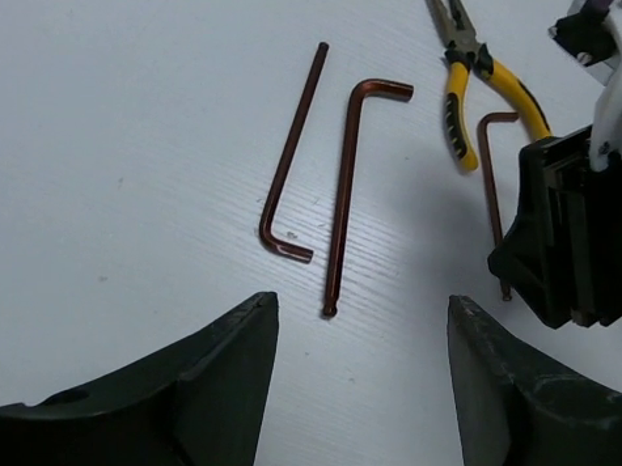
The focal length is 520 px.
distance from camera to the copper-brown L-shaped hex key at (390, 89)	378mm
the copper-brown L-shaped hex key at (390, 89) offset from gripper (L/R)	12mm to the right
